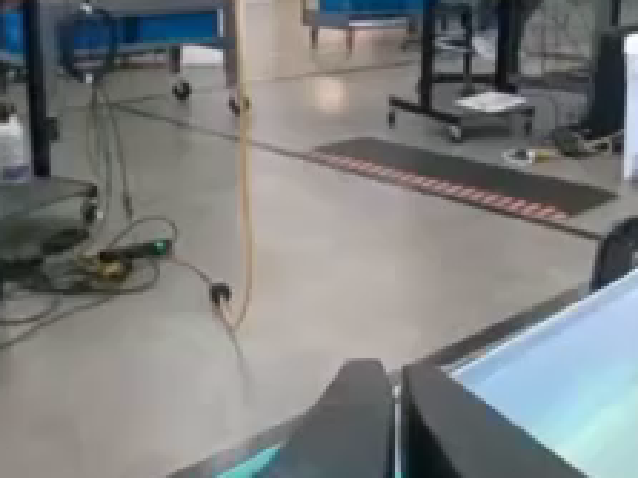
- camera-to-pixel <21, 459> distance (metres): 1.97
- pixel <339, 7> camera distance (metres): 5.24
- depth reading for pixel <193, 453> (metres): 2.00
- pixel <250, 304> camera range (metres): 2.75
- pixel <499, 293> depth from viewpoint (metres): 2.82
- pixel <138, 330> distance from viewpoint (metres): 2.57
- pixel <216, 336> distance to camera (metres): 2.54
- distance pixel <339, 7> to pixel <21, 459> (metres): 3.80
